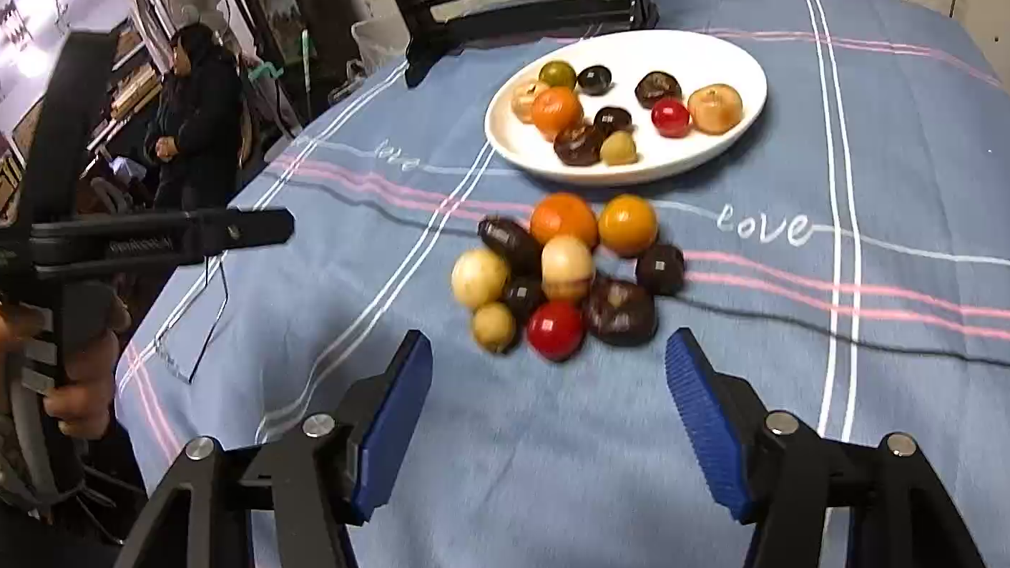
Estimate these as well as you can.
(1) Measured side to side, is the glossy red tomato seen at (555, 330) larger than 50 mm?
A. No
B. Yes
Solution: A
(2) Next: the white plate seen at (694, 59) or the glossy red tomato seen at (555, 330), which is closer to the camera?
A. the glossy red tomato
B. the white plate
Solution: A
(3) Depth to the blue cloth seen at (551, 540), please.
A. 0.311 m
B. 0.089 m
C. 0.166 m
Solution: C
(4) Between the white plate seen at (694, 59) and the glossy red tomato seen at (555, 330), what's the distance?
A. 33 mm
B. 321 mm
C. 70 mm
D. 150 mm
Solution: B
